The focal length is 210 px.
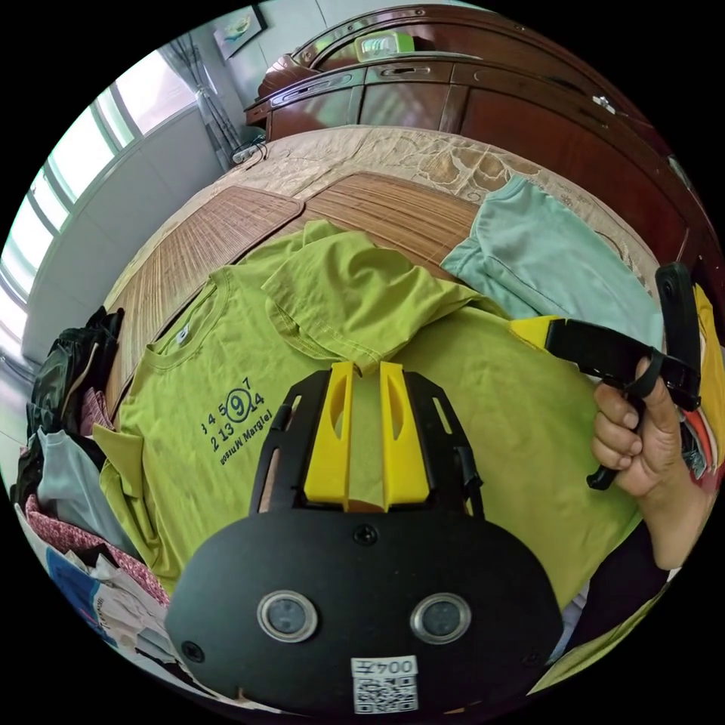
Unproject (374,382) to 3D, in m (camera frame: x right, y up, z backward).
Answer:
(0.010, -0.017, -0.276)

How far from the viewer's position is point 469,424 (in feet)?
0.78

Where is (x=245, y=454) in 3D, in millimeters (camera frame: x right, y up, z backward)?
(-180, -125, -268)

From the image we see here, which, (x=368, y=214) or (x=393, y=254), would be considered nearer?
(x=393, y=254)

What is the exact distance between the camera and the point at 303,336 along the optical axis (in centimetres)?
31.3

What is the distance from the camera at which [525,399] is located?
23.2 centimetres

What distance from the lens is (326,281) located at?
304 millimetres

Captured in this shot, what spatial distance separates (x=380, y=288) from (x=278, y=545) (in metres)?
0.30

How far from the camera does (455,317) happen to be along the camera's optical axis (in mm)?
286

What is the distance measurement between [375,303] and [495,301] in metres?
0.18

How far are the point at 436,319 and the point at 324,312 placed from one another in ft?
0.53

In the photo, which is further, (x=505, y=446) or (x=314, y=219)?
(x=314, y=219)

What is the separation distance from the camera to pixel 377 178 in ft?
1.59

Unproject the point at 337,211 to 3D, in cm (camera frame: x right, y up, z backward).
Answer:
(-7.3, 39.7, -44.6)

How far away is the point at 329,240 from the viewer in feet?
1.05

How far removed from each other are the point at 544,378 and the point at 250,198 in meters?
1.03

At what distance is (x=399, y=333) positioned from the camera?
268 mm

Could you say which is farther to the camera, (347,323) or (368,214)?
(368,214)

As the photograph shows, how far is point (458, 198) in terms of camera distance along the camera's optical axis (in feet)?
1.34

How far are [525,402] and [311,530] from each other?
0.29 m

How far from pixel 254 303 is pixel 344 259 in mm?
196

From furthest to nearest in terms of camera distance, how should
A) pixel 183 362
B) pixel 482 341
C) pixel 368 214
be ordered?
pixel 368 214 → pixel 183 362 → pixel 482 341

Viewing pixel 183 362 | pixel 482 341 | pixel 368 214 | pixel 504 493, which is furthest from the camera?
pixel 368 214
